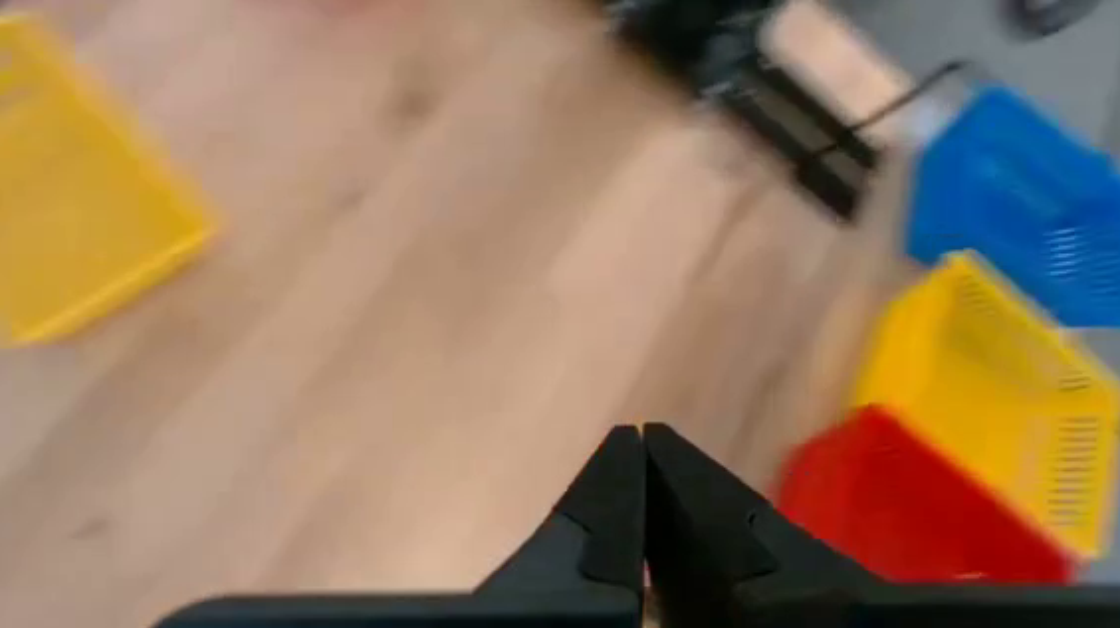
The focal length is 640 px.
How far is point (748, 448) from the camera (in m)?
0.522
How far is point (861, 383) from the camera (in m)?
0.380
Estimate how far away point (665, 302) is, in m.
0.523
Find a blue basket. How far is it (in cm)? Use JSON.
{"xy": [1025, 197], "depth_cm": 47.5}
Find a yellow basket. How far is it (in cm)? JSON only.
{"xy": [982, 375], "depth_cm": 42.4}
